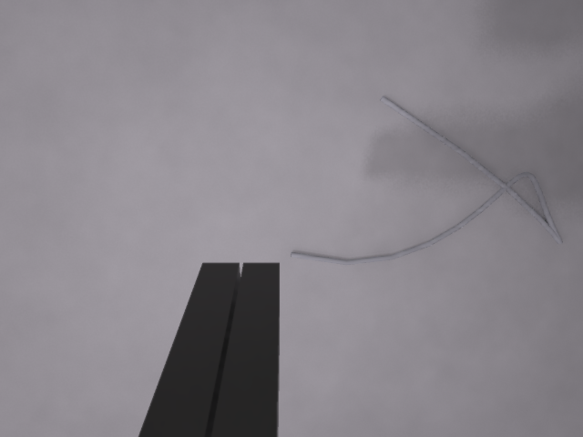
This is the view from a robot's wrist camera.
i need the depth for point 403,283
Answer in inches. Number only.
7.6
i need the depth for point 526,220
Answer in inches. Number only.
7.8
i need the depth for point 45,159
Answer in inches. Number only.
6.5
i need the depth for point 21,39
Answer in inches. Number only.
6.3
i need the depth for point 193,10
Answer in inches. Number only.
6.5
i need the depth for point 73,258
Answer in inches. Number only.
6.8
